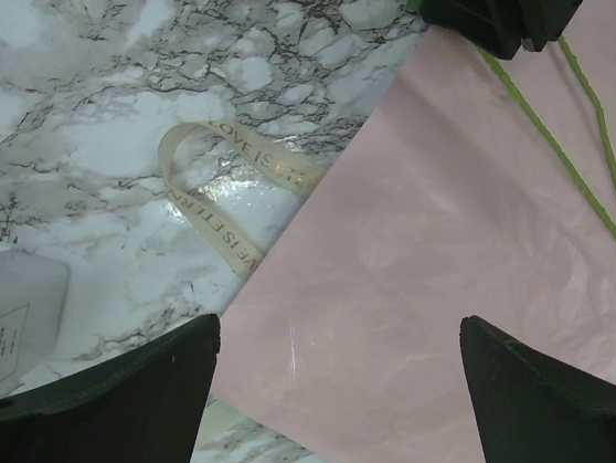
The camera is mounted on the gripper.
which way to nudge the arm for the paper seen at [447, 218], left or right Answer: Right.
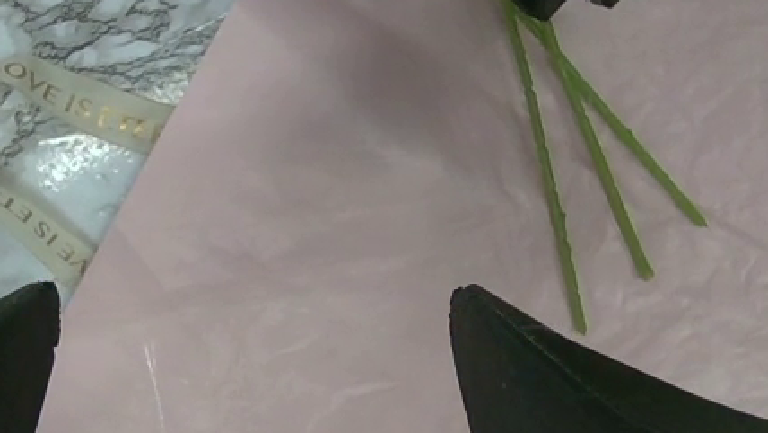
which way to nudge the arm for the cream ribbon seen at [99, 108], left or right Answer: Left.
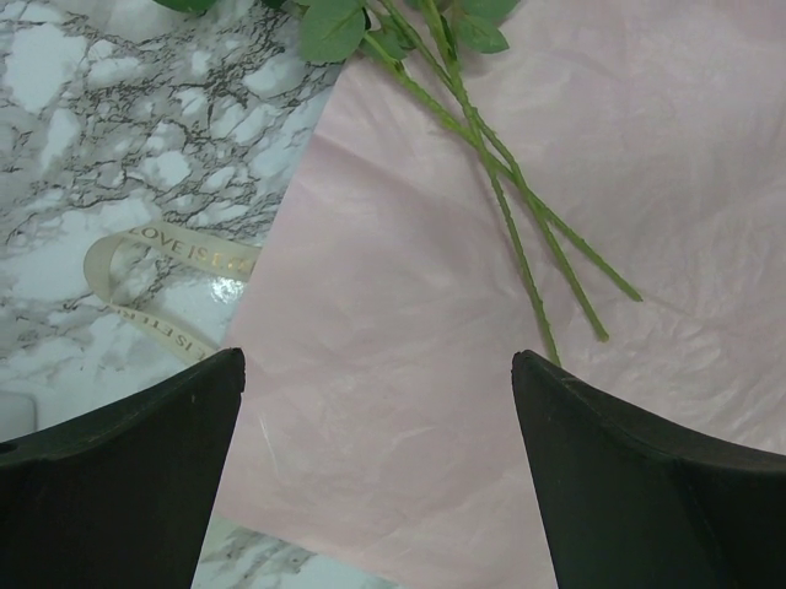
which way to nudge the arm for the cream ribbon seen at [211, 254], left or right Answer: Left.
